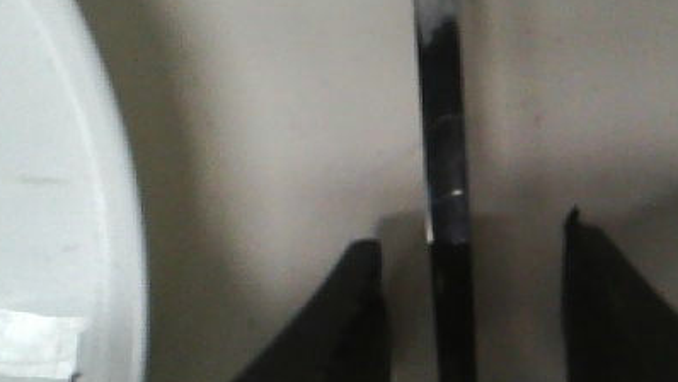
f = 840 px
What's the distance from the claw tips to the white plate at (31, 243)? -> About 0.068 meters.
